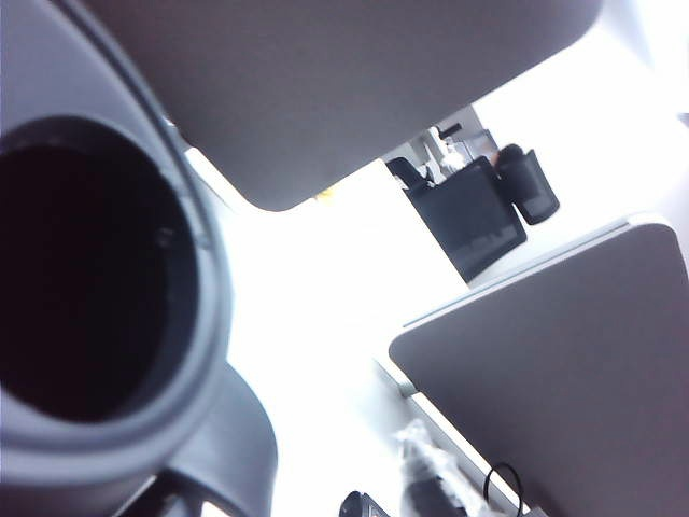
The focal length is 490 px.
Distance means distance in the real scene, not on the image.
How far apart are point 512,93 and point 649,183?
126.7 centimetres

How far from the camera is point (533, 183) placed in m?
1.887

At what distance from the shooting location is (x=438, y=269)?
3.993 feet

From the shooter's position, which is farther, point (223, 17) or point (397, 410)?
point (397, 410)

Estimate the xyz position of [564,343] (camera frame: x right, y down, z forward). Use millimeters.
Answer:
(241, 97, 553)

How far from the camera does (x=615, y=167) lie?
3.840 metres

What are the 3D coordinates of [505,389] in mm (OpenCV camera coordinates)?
(190, 162, 602)

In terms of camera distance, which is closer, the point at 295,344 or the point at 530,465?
the point at 295,344

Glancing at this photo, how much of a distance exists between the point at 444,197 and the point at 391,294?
1.184m

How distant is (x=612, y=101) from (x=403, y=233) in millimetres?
3638

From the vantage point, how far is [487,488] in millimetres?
700

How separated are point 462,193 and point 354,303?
136.8 cm

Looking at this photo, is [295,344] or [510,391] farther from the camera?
[510,391]

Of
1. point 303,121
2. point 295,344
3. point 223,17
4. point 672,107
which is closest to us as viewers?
point 223,17

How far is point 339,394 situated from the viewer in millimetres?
475

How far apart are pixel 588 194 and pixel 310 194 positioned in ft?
12.968

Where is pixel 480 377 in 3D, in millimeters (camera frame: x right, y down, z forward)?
(156, 145, 591)

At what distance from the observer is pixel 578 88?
155.77 inches

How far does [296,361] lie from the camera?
43.3 centimetres

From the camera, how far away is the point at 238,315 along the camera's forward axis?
39.0cm

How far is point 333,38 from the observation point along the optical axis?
348mm

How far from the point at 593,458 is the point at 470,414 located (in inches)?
8.19

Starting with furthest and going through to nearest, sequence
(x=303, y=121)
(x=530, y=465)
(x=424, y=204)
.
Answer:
(x=424, y=204), (x=530, y=465), (x=303, y=121)
